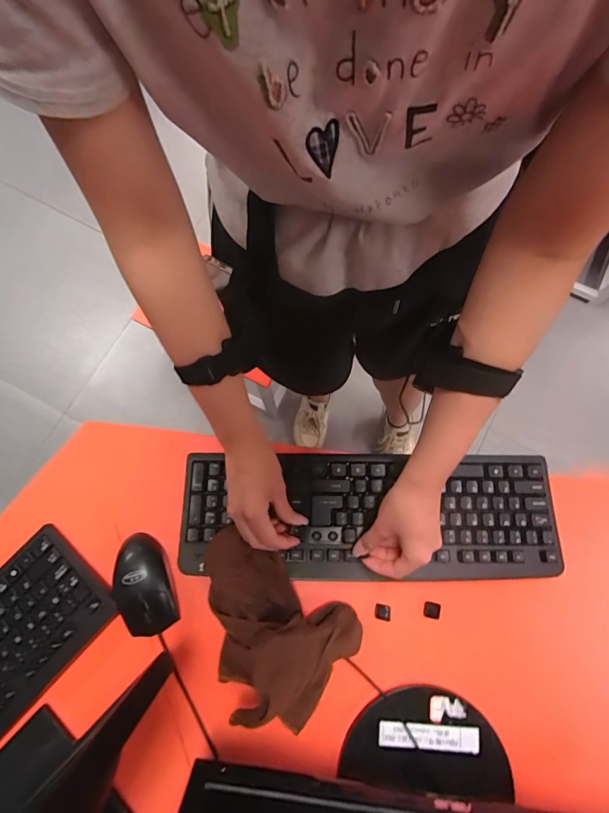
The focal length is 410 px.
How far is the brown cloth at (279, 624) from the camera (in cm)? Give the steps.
Edges: (233, 525), (233, 726)
True size ≈ 20.7 cm
Apparent size = 726 - 525 = 201 px
Distance from the camera = focal length × true size / apparent size = 410 × 20.7 / 201 = 42.2 cm
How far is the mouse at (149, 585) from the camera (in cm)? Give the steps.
Edges: (132, 535), (159, 634)
True size ≈ 11.7 cm
Apparent size = √((159 - 132)² + (634 - 535)²) = 103 px
Distance from the camera = focal length × true size / apparent size = 410 × 11.7 / 103 = 46.6 cm
